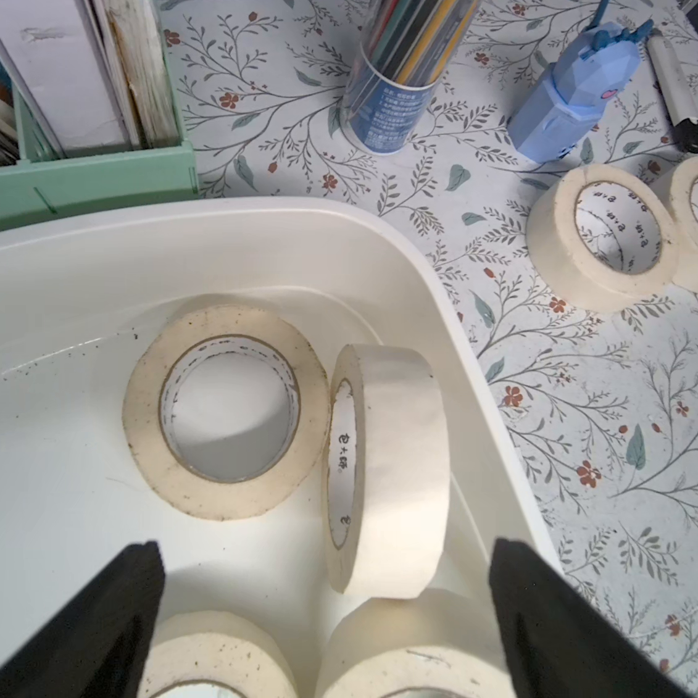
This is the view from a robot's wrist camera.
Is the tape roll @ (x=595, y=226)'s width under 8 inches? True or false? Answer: True.
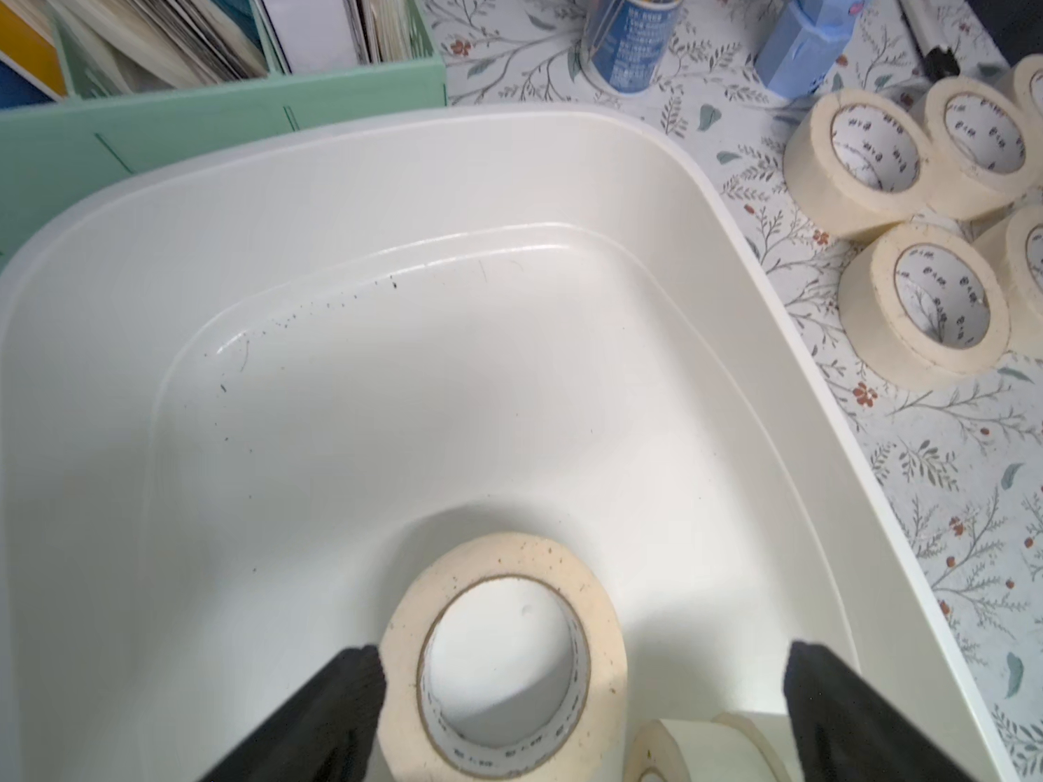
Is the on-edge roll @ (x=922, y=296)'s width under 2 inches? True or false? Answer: False.
